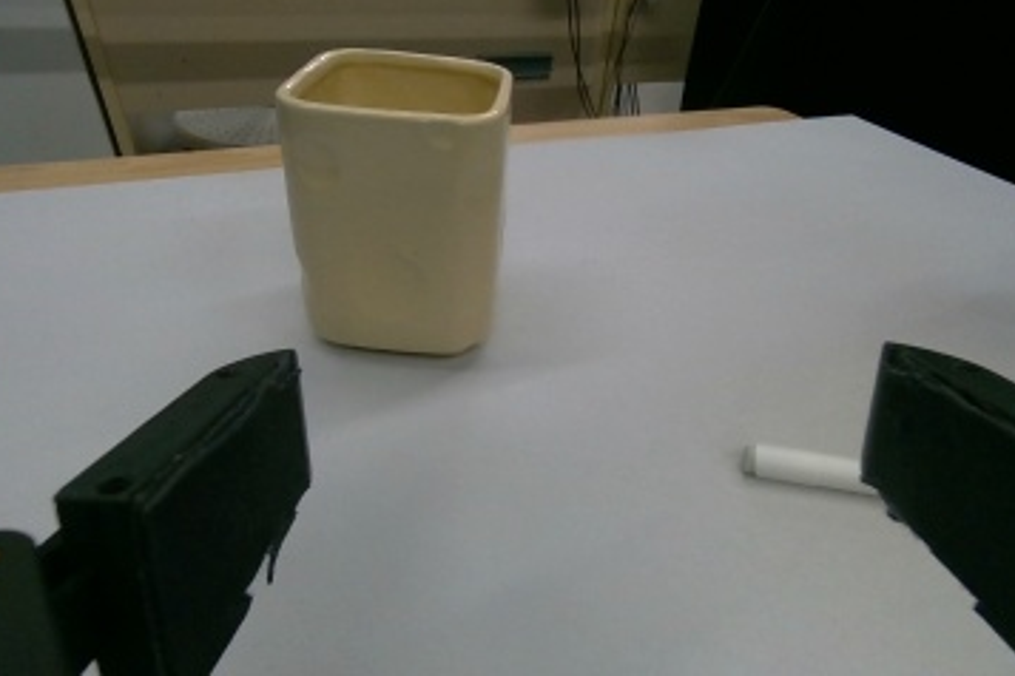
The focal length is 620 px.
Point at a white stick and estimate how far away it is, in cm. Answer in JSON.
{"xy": [783, 464], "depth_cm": 23.8}
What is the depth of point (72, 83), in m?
1.140
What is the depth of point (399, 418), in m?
0.249
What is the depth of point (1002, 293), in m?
0.373
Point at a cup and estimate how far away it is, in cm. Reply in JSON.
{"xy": [393, 115], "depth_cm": 20.6}
